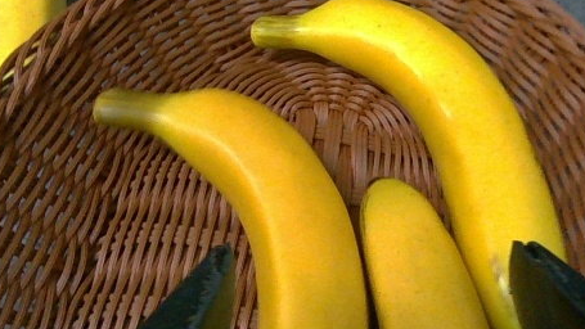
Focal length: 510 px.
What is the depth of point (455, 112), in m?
0.218
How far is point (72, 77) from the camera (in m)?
0.215
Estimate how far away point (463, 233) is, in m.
0.199
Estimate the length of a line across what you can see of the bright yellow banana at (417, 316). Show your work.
Physical size ≈ 3.5 cm
Edges: (379, 323), (479, 305)
Size in the image = sqrt((479 - 379)^2 + (323 - 305)^2) = 102 px
